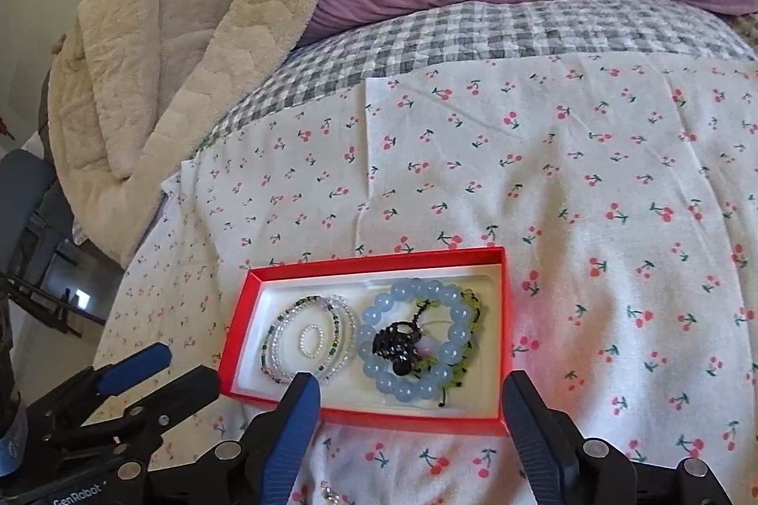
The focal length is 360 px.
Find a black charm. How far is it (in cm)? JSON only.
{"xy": [396, 343], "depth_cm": 19.4}
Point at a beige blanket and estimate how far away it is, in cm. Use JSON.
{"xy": [175, 48], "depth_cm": 51.4}
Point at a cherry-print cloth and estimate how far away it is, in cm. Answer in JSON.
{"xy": [676, 225], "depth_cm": 19.4}
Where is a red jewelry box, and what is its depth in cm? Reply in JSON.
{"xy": [505, 319], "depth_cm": 16.9}
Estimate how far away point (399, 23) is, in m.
0.387
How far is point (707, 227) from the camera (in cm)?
18.4
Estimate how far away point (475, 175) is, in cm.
27.3
